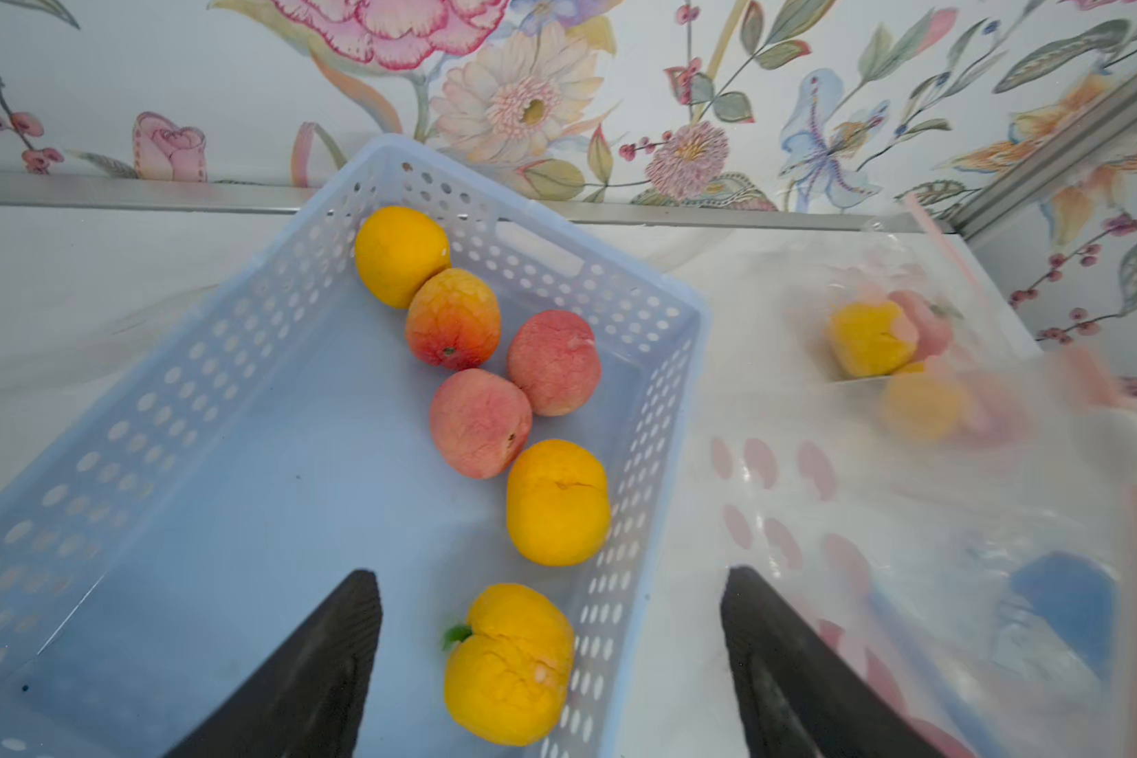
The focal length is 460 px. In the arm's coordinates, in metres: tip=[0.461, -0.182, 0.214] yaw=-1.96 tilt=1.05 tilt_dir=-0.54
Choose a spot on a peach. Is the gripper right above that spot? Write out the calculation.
Peach: at (480, 416)
Spot straight below the gripper: (473, 626)
Error right in the image ≈ -0.006 m
Error up in the image ≈ 0.094 m
Image right, in the arm's axes = (cos(yaw), sin(yaw)) = (cos(-1.96), sin(-1.96)) = (-0.379, -0.925)
Image up, in the arm's axes = (-sin(yaw), cos(yaw)) = (0.925, -0.379)
Move = error right × image right + error up × image up = -0.006 × (-0.379, -0.925) + 0.094 × (0.925, -0.379) = (0.089, -0.030) m
Target = tip + move = (0.461, -0.182) + (0.089, -0.030) = (0.550, -0.212) m
Length of the move = √(0.089² + (-0.030)²) = 0.094 m
Lined up (within 0.02 m)? 0.094 ≥ 0.02, so no
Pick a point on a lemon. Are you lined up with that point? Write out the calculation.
Lemon: at (402, 247)
Spot straight below the gripper: (473, 626)
Error right in the image ≈ -0.063 m
Error up in the image ≈ 0.194 m
Image right, in the arm's axes = (cos(yaw), sin(yaw)) = (cos(-1.96), sin(-1.96)) = (-0.379, -0.925)
Image up, in the arm's axes = (-sin(yaw), cos(yaw)) = (0.925, -0.379)
Move = error right × image right + error up × image up = -0.063 × (-0.379, -0.925) + 0.194 × (0.925, -0.379) = (0.203, -0.015) m
Target = tip + move = (0.461, -0.182) + (0.203, -0.015) = (0.664, -0.197) m
Length of the move = √(0.203² + (-0.015)²) = 0.204 m
Lined up (within 0.02 m)? 0.204 ≥ 0.02, so no
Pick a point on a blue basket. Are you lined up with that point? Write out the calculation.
Blue basket: at (255, 458)
Spot straight below the gripper: (473, 626)
Error right in the image ≈ -0.127 m
Error up in the image ≈ 0.079 m
Image right, in the arm's axes = (cos(yaw), sin(yaw)) = (cos(-1.96), sin(-1.96)) = (-0.379, -0.925)
Image up, in the arm's axes = (-sin(yaw), cos(yaw)) = (0.925, -0.379)
Move = error right × image right + error up × image up = -0.127 × (-0.379, -0.925) + 0.079 × (0.925, -0.379) = (0.121, 0.088) m
Target = tip + move = (0.461, -0.182) + (0.121, 0.088) = (0.582, -0.094) m
Length of the move = √(0.121² + 0.088²) = 0.150 m
Lined up (within 0.02 m)? 0.150 ≥ 0.02, so no
